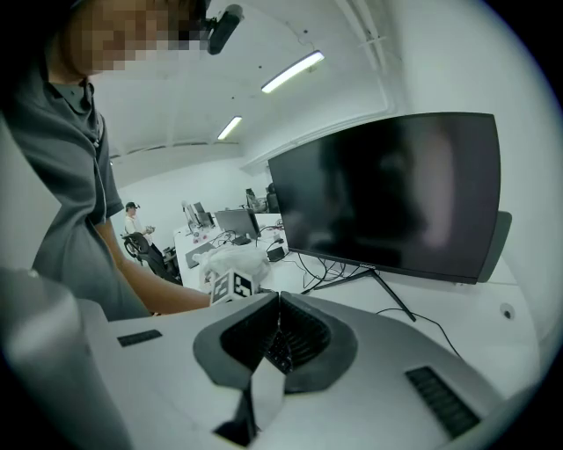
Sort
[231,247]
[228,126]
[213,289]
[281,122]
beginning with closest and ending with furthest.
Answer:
1. [213,289]
2. [231,247]
3. [228,126]
4. [281,122]

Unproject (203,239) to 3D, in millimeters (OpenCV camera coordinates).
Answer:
(-882, 147, 1374)

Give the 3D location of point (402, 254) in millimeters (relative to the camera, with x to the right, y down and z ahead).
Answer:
(298, 69, 257)

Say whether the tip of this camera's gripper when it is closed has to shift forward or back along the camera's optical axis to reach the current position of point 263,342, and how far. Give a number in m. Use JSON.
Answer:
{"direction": "back", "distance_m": 0.027}

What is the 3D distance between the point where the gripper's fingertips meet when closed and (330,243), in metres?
0.334

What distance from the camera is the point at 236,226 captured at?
45.31 inches

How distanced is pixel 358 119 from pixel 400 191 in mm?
3094

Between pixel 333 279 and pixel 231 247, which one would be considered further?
pixel 231 247

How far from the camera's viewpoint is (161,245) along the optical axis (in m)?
2.899

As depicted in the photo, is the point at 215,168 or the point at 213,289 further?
the point at 215,168

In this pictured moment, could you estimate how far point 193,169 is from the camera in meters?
3.472

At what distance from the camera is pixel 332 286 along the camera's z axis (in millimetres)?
435

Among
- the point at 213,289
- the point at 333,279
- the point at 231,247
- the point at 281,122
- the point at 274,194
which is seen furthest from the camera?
the point at 281,122

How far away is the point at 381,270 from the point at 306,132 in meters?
3.489

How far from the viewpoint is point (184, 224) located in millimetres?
3333

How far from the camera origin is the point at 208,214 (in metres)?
1.775

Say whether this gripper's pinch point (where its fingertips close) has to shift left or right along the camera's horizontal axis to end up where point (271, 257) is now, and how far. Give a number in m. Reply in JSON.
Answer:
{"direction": "left", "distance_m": 0.047}

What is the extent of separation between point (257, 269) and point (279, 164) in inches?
17.08

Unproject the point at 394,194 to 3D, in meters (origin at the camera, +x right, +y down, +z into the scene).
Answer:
(0.244, -0.069, 0.232)

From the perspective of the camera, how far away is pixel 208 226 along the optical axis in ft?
6.138

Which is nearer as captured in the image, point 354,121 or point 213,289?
point 213,289

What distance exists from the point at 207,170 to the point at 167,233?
2278 millimetres

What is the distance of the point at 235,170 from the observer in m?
4.400

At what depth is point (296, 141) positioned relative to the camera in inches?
123.22

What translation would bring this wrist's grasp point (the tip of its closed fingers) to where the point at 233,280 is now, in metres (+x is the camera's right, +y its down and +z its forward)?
(-0.084, 0.050, 0.127)

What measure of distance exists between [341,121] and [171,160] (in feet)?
15.086

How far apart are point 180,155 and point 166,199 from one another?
1.460 meters
